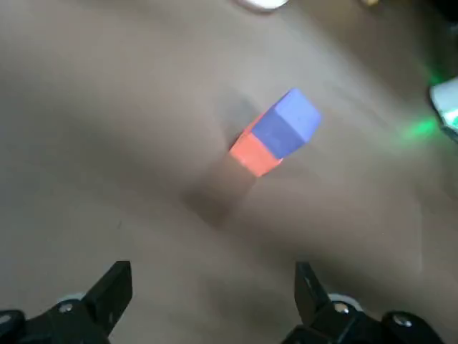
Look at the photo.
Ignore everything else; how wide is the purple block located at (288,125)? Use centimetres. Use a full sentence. In reality, the purple block located at (288,125) is 8.0 centimetres wide.
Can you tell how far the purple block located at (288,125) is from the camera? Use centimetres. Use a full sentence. Relative to the camera, the purple block located at (288,125) sits at a depth of 33.9 centimetres.
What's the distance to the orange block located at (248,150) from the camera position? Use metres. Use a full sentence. In camera coordinates, the orange block located at (248,150) has a depth of 0.412 metres.
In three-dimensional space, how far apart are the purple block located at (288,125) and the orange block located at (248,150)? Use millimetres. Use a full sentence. distance from the purple block located at (288,125) to the orange block located at (248,150) is roughly 89 millimetres
